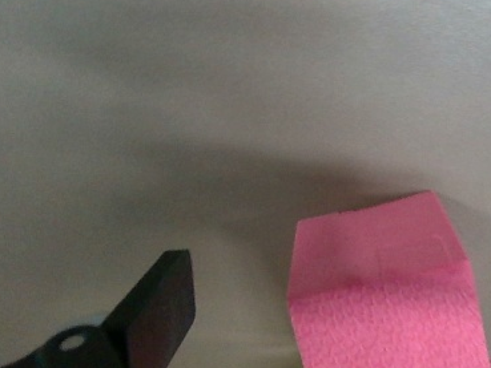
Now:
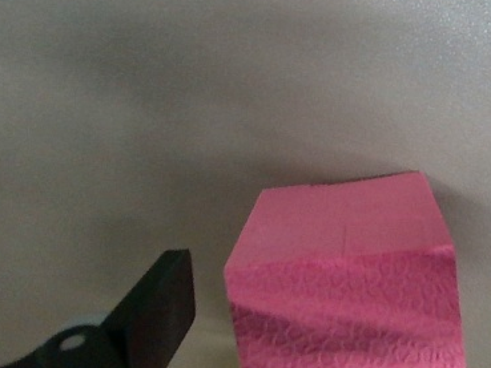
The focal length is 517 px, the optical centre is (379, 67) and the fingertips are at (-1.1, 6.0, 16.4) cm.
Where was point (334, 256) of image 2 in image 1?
[371, 277]
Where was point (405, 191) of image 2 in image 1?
[421, 212]
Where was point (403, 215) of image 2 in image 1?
[423, 235]
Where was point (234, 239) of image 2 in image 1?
[287, 268]
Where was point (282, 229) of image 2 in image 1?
[323, 255]
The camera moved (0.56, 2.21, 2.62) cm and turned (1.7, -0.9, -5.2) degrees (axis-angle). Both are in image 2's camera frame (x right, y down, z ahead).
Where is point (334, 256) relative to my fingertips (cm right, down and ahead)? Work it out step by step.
In image 1: (371, 277)
Lens distortion: small
Without the rotation = (371, 277) rotated by (-1.7, 0.9, 5.2) degrees = (359, 294)
Shift in y = 294 - 256 = 38 px
Pixels from centre = 294 - 67 = 227 px
Depth = (focal length * move down - pixels from centre * move ahead) / shift = (517 * 2.21 - 227 * 2.62) / 38 = (1142.57 - 594.74) / 38 = 547.83 / 38 = 14.4 cm
Right of the camera = (x - centre x) * depth / focal length = (334 - 379) * 14.4 / 517 = -1.3 cm
Down from the camera = (y - centre y) * depth / focal length = (256 - 67) * 14.4 / 517 = 5.3 cm
Offset = (right, down, depth) - fingertips = (-1.3, 5.3, 14.4) - (-1.1, 6.0, 16.4) = (-0.2, -0.7, -2.0) cm
Between the fingers? yes
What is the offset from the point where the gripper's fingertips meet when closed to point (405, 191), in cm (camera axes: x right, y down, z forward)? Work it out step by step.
In image 1: (421, 212)
Lens distortion: small
Without the rotation = (421, 212) rotated by (-1.7, 0.9, 5.2) degrees = (415, 232)
Shift in y = 232 - 191 = 41 px
Pixels from centre = 232 - 67 = 165 px
Depth = (focal length * move down - pixels from centre * move ahead) / shift = (517 * 2.21 - 165 * 2.62) / 41 = (1142.57 - 432.3) / 41 = 710.27 / 41 = 17.3 cm
Right of the camera = (x - centre x) * depth / focal length = (405 - 379) * 17.3 / 517 = 0.9 cm
Down from the camera = (y - centre y) * depth / focal length = (191 - 67) * 17.3 / 517 = 4.1 cm
Offset = (right, down, depth) - fingertips = (0.9, 4.1, 17.3) - (-1.1, 6.0, 16.4) = (2.0, -1.9, 0.9) cm
Between the fingers? maybe
